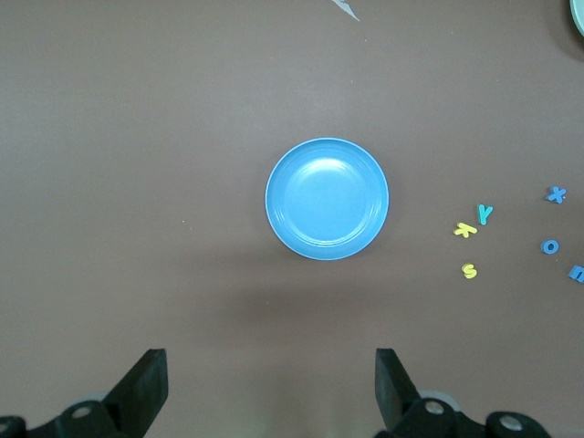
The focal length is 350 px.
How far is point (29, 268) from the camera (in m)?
0.61
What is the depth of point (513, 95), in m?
0.56
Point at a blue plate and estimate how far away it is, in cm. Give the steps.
Position in the image: (327, 200)
Endpoints: (265, 199), (389, 199)
Size in pixels = 389 - 265 = 124 px
Actual size ≈ 19.9 cm
Depth = focal length * actual size / size in pixels = 350 * 19.9 / 124 = 56.2 cm
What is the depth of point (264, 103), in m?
0.57
